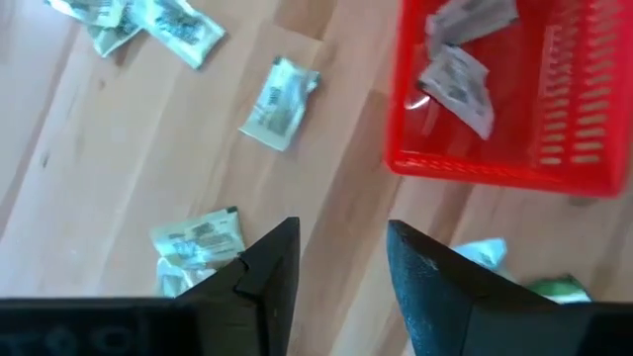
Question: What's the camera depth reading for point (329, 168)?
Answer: 22.2 cm.

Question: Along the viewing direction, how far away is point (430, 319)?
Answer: 8.0 cm.

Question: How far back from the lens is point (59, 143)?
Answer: 24.3 cm.

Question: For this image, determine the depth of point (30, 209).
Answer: 24.6 cm.

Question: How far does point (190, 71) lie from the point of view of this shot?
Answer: 23.3 cm.

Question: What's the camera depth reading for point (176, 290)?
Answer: 23.1 cm.

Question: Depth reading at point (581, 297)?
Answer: 19.5 cm.

